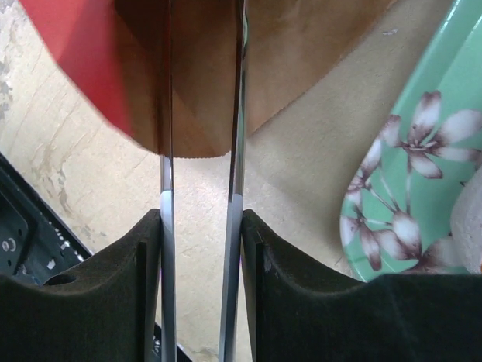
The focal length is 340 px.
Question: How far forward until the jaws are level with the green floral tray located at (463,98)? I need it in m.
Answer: About 0.036 metres.

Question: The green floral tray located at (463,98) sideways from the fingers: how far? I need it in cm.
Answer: From here, 11.3 centimetres to the right.

